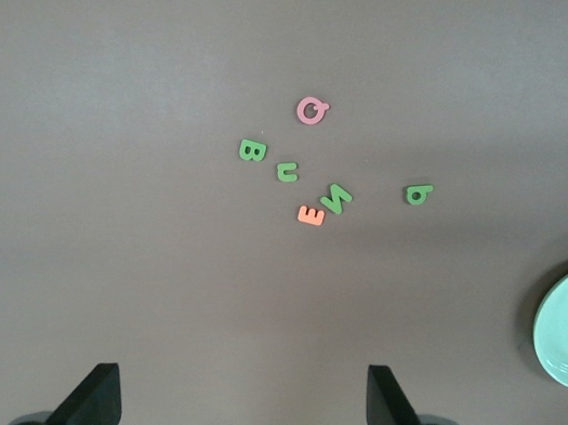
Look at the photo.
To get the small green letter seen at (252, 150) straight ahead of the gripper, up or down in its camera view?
up
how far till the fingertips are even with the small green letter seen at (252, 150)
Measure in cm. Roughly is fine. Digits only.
38
